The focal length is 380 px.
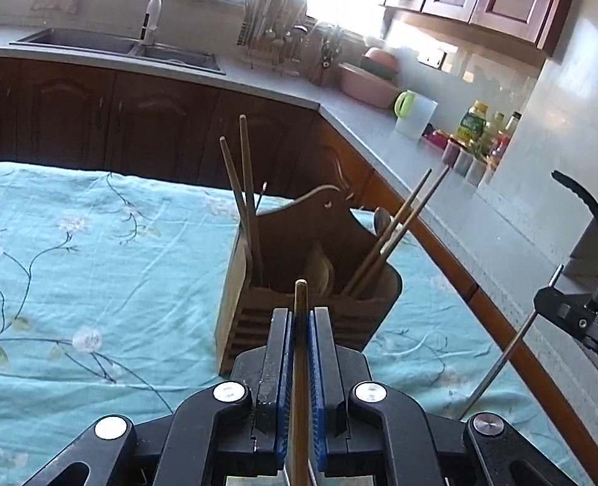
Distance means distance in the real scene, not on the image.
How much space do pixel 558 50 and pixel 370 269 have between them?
892mm

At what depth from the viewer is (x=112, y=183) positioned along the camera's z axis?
1.780 ft

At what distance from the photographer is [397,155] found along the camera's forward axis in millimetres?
1045

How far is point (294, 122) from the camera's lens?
1317 millimetres

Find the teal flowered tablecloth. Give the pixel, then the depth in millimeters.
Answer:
[23,311], 310 millimeters

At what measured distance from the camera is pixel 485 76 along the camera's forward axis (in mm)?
1255

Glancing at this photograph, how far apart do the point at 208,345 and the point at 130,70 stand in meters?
1.030

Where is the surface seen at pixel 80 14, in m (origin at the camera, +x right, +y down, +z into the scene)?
(-0.953, -0.978, 1.249)

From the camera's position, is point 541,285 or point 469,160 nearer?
point 541,285

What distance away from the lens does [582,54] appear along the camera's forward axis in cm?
67.7

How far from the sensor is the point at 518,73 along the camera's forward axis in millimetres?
1109

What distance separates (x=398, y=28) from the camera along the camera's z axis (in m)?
1.792

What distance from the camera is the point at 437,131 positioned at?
1402mm

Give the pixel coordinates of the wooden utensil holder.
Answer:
(315, 305)

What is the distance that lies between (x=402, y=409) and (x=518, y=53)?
131.6 cm

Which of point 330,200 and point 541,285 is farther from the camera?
point 541,285

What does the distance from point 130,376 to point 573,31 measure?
1.152 metres

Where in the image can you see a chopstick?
(300, 373)

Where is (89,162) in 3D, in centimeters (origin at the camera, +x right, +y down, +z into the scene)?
(-73.3, -27.5, 118.3)

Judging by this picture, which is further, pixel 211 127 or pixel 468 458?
pixel 211 127
